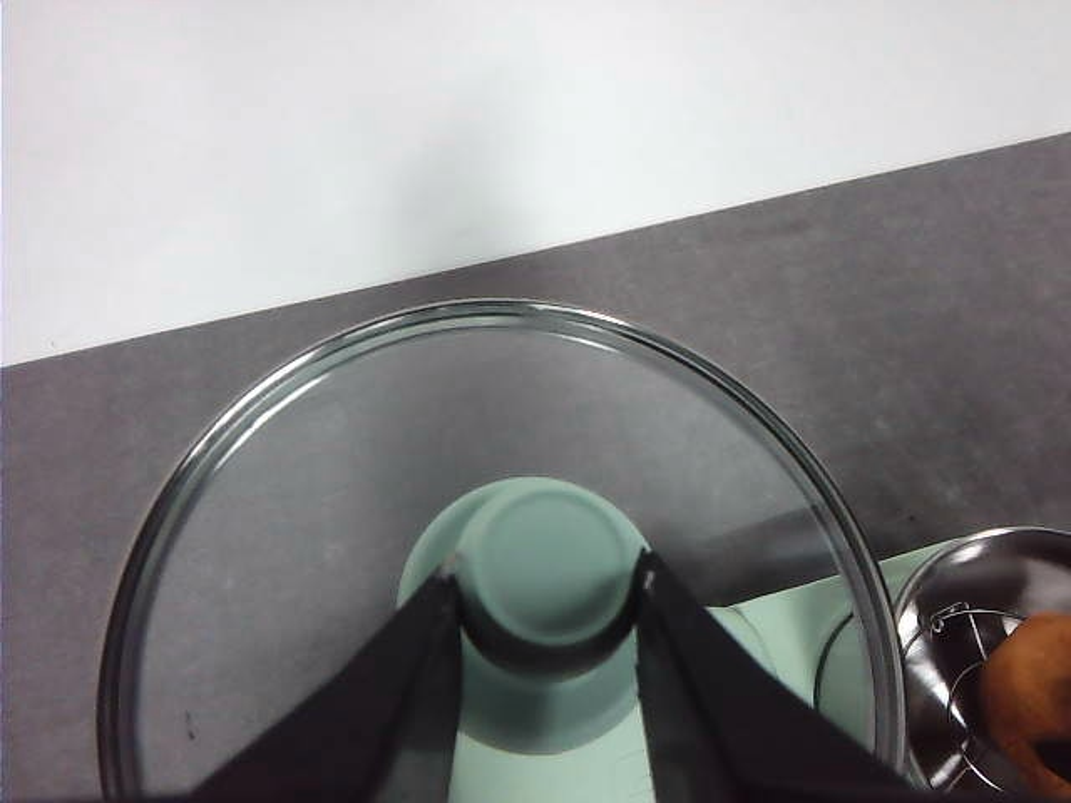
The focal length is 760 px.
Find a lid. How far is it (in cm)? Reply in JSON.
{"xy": [374, 450], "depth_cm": 49.4}
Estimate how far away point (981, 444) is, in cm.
52.9
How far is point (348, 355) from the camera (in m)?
0.175
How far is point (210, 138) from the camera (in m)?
0.446
